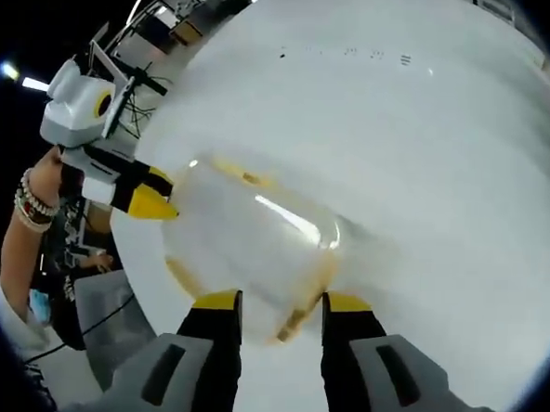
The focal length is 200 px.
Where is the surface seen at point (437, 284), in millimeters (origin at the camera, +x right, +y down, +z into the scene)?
(141, 69, 118)

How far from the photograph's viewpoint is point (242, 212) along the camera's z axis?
194 millimetres

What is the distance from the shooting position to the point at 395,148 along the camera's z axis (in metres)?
0.164

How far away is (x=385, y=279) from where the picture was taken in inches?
5.68

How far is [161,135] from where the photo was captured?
17.05 inches

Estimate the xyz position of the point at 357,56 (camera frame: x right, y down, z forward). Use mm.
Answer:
(120, -223, 209)

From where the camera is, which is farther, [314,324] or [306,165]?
[306,165]

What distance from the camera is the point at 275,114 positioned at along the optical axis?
0.816 feet

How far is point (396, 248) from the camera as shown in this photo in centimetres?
14.6

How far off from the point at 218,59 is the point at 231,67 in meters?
0.116

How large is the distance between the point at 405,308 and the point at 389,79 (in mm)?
258

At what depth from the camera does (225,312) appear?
0.080m

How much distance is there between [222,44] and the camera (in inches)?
17.81

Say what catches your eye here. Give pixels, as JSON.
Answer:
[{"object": "container", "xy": [247, 245]}, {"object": "hand wearing beaded bracelets", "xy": [31, 199]}, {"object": "yellow latch", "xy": [291, 321]}]

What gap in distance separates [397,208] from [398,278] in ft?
0.208

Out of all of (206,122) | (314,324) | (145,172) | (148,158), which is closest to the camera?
(314,324)

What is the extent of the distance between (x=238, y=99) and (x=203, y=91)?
0.504ft

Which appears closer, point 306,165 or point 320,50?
point 306,165
